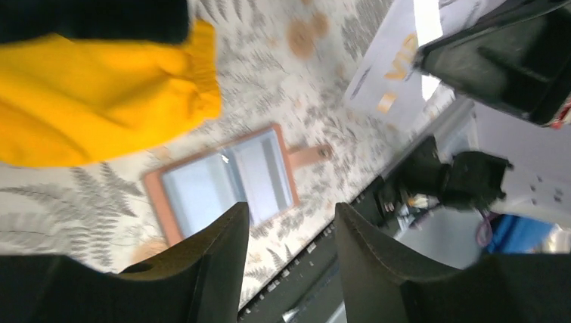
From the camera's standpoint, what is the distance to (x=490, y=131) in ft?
2.421

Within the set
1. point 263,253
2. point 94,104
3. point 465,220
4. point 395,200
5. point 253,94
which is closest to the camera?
point 94,104

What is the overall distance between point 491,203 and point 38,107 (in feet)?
1.653

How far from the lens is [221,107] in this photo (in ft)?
1.029

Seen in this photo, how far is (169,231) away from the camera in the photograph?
0.311 metres

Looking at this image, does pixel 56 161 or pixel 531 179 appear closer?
pixel 56 161

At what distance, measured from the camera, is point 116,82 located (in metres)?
0.261

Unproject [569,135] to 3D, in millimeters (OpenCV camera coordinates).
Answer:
(573, -53, 626)

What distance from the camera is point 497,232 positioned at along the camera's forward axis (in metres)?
0.855

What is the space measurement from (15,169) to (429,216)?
62.1 cm

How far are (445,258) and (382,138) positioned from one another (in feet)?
1.176

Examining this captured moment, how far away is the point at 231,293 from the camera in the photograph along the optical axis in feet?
0.335

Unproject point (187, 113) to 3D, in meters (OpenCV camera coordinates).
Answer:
(-0.086, -0.042, 0.292)

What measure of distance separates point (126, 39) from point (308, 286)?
0.357m

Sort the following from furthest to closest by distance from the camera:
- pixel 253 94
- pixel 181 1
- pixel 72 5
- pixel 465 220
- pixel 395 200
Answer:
pixel 465 220 > pixel 395 200 > pixel 253 94 > pixel 181 1 > pixel 72 5

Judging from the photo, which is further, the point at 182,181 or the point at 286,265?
the point at 286,265

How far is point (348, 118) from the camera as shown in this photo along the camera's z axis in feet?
1.511

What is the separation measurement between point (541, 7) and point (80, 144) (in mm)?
300

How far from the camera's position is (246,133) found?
36.0 centimetres

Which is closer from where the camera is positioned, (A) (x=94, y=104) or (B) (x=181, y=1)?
(B) (x=181, y=1)

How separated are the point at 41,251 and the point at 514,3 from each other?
1.203 ft

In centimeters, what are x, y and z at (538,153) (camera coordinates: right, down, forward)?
(55.4, -1.8, 68.3)

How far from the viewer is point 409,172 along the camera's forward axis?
536 millimetres
